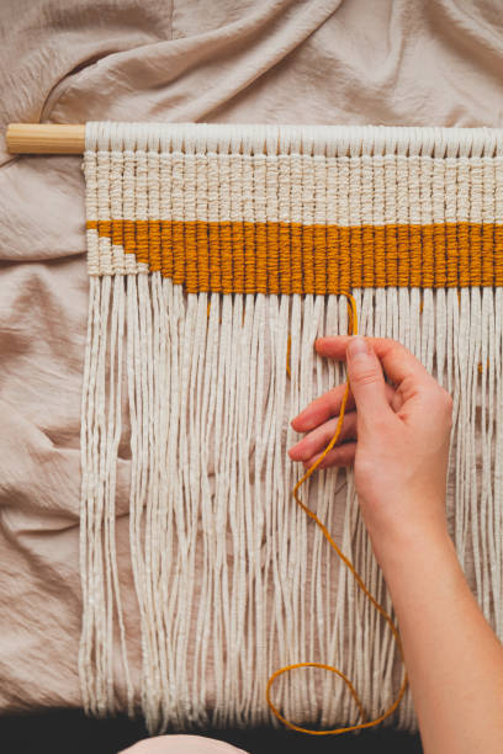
Prompt: Grasp planning: width of the wooden dowel rod? No need to be exact. Write numbers in words.
Response: Two centimetres.

Prompt: how far between the wooden dowel rod seen at x=46, y=138 and the looped yellow yarn seen at x=358, y=582
No need to be exact. Write numbers in words.
Response: Forty centimetres.

